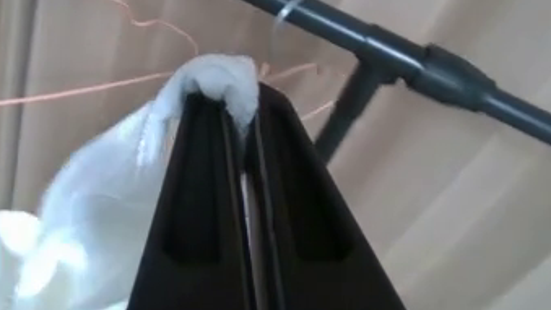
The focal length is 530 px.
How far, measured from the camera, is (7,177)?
0.928 metres

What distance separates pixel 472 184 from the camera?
2.514ft

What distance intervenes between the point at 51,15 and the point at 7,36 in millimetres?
84

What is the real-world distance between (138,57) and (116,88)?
0.075 meters

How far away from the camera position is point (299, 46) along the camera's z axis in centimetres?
66.1

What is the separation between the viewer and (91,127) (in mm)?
844

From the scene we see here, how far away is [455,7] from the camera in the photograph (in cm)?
59.0

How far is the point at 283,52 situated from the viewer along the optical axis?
67.3cm

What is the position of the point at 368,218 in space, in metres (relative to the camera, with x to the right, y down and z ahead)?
(0.140, 0.097, 0.850)

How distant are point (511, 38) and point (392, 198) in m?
0.301

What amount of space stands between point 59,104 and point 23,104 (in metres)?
0.059

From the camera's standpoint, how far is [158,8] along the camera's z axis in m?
0.673

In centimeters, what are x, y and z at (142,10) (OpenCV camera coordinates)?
(-17.8, -19.4, 67.9)

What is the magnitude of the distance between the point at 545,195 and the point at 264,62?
40.6 centimetres

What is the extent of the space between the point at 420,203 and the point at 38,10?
62.3 centimetres

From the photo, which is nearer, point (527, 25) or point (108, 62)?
point (527, 25)

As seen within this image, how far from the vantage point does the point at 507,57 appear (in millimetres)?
618

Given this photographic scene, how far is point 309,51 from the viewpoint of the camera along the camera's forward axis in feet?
2.176

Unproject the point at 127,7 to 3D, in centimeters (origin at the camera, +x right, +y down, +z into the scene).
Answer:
(-19.9, -20.0, 68.2)
